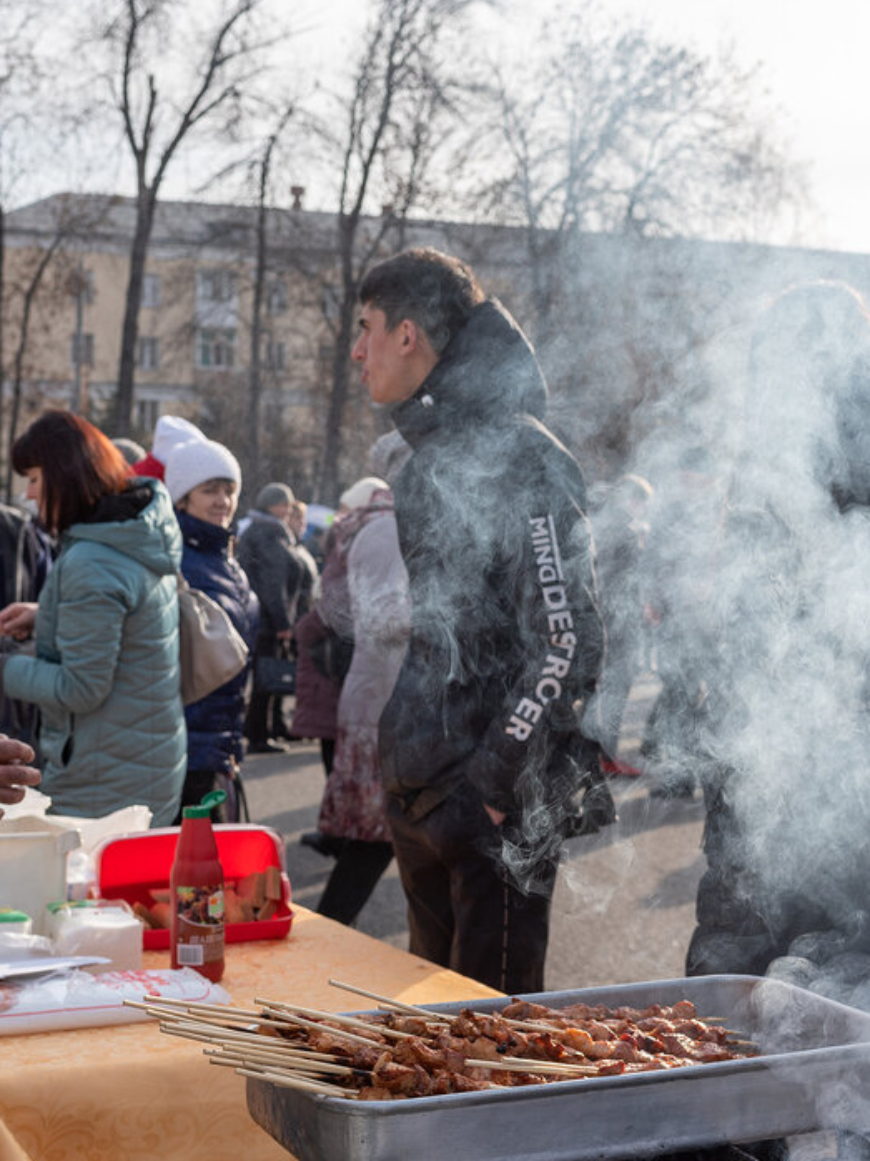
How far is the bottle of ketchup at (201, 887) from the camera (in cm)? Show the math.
Endpoints: (208, 793), (213, 982)
True span ≈ 36.8 cm
Span in pixels = √((213 − 208)² + (982 − 793)²) = 189 px
Focal length ≈ 1500 px
Distance = focal length × true span ÷ span in pixels = 1500 × 36.8 ÷ 189 = 292.1 cm
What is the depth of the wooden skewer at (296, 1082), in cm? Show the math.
Endpoints: (236, 1070), (356, 1095)
True span ≈ 14.7 cm
Span in pixels = √((356 − 236)² + (1095 − 1070)²) = 123 px
Distance = focal length × true span ÷ span in pixels = 1500 × 14.7 ÷ 123 = 179.3 cm
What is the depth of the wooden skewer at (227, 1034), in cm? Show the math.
Endpoints: (159, 1027), (296, 1044)
True span ≈ 18.4 cm
Span in pixels = √((296 − 159)² + (1044 − 1027)²) = 138 px
Distance = focal length × true span ÷ span in pixels = 1500 × 18.4 ÷ 138 = 200.0 cm
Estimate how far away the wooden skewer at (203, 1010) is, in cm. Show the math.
Endpoints: (127, 1005), (261, 1016)
True span ≈ 19.2 cm
Span in pixels = √((261 − 127)² + (1016 − 1005)²) = 134 px
Distance = focal length × true span ÷ span in pixels = 1500 × 19.2 ÷ 134 = 214.9 cm
